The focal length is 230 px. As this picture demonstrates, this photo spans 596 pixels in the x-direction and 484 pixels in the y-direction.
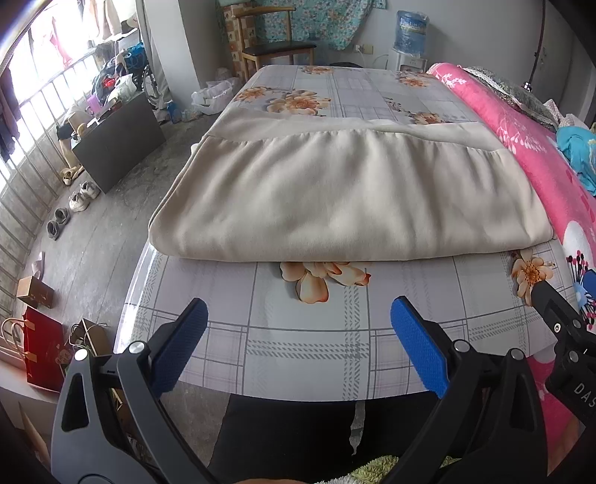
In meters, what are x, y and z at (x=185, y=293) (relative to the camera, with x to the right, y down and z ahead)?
(-0.108, 0.053, 0.193)

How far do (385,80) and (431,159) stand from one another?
42.6 cm

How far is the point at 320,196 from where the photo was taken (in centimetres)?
21.3

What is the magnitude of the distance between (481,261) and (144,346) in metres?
0.287

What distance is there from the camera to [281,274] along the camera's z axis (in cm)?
20.2

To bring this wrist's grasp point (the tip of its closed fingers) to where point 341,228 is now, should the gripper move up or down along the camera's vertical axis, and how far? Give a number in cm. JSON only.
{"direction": "up", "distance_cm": 4.2}

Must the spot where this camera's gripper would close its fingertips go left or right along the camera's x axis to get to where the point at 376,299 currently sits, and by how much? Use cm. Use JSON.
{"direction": "right", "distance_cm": 6.7}

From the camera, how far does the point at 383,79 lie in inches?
18.88

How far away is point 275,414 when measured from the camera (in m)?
0.185

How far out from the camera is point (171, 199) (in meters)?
0.218

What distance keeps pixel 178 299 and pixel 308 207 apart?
0.497ft

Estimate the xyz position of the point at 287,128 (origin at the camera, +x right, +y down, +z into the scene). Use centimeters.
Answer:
(-1.6, -13.7, 26.4)

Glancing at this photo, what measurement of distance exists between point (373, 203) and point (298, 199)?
2.71 inches

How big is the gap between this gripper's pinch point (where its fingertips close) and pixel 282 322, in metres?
0.060

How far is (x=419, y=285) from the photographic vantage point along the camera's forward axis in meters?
0.187

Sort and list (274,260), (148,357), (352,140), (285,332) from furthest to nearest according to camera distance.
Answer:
1. (352,140)
2. (274,260)
3. (285,332)
4. (148,357)

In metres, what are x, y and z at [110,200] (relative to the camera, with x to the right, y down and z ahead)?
(-1.100, -0.218, 0.987)

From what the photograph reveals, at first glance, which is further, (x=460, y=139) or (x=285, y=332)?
(x=460, y=139)

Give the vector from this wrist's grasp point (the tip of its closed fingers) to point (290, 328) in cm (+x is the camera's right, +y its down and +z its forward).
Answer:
(-0.7, 3.9, 4.4)

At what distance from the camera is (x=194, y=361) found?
0.526ft

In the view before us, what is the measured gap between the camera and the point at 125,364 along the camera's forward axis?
0.053 m

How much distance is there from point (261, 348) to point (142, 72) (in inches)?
84.18

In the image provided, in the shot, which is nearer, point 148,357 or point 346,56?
point 148,357

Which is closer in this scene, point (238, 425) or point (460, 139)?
point (238, 425)

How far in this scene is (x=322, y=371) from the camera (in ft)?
0.504

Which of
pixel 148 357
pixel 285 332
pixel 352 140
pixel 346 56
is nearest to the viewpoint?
pixel 148 357

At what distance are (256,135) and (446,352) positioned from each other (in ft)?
0.945
